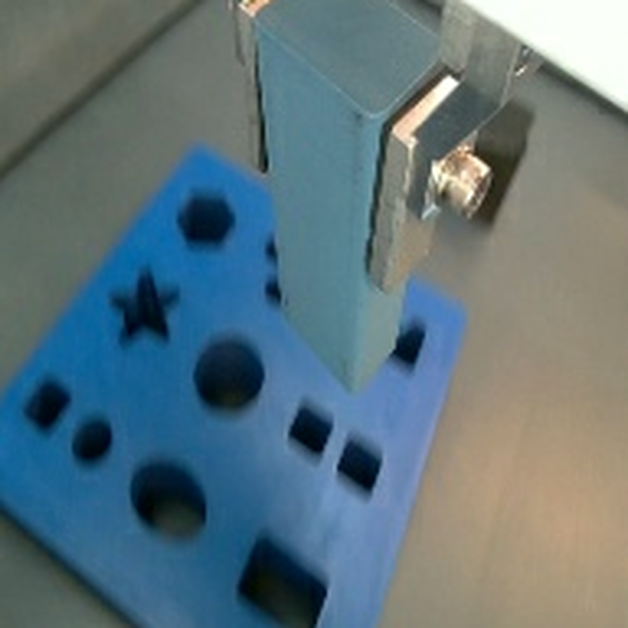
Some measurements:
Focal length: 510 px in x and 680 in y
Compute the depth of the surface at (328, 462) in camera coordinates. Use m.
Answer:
0.299 m from the camera.
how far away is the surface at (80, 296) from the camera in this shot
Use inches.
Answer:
I'd estimate 12.8 in.
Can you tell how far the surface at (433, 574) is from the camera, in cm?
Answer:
Depth: 33.0 cm.
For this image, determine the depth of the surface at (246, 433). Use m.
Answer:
Maybe 0.300 m.
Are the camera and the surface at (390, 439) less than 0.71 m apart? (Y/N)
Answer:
Y
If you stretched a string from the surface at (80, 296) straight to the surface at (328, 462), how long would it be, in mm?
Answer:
approx 177 mm
